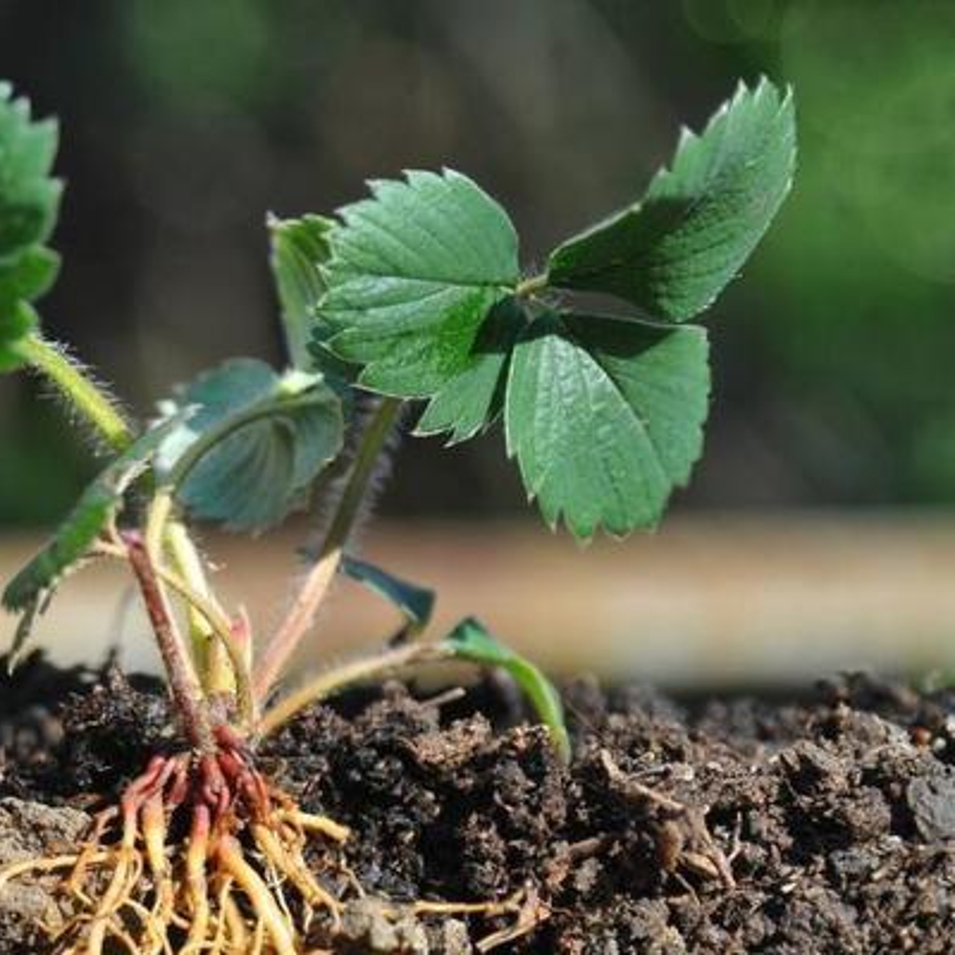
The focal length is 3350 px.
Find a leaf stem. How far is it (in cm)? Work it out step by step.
Location: (328, 547)
Edge pixels: (261, 698), (395, 399)
Size in pixels = √((395 - 261)² + (698 - 399)²) = 328 px
Physical size ≈ 4.4 cm
Depth = focal length × physical size / size in pixels = 3350 × 4.4 / 328 = 44.9 cm
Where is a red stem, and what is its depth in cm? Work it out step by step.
Location: (170, 650)
Edge pixels: (132, 533), (206, 750)
Size in pixels = √((206 - 132)² + (750 - 533)²) = 229 px
Physical size ≈ 2.9 cm
Depth = focal length × physical size / size in pixels = 3350 × 2.9 / 229 = 42.4 cm
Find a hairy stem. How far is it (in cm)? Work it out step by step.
Location: (161, 507)
Edge pixels: (37, 335), (247, 688)
Size in pixels = √((247 - 37)² + (688 - 335)²) = 411 px
Physical size ≈ 5.4 cm
Depth = focal length × physical size / size in pixels = 3350 × 5.4 / 411 = 44.0 cm
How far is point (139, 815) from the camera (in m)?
0.42
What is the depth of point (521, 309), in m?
0.43
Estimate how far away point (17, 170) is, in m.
0.40
